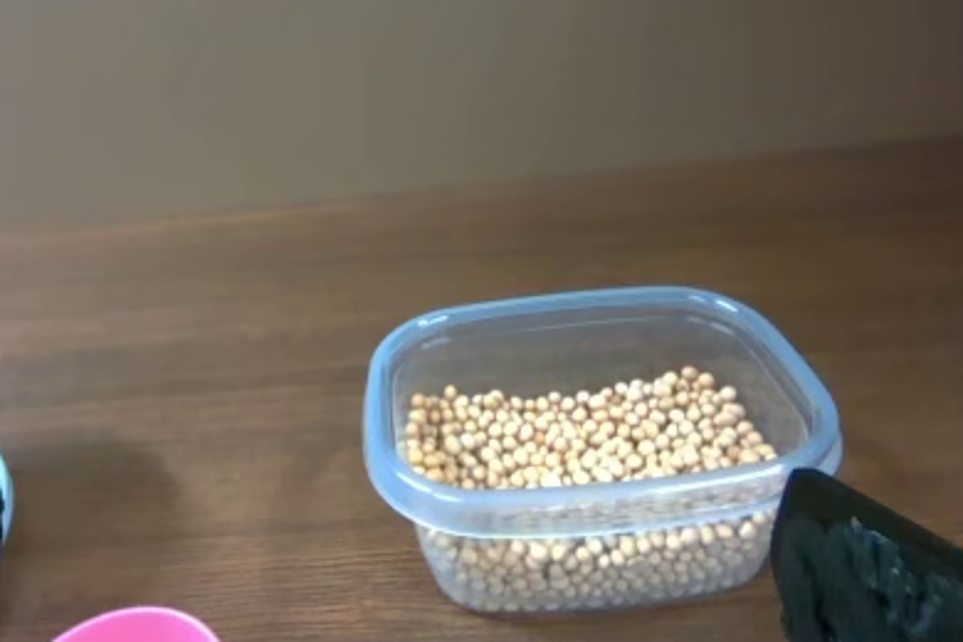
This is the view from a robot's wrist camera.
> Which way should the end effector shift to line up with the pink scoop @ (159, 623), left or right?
left
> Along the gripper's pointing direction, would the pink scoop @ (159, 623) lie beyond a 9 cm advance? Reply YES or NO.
YES
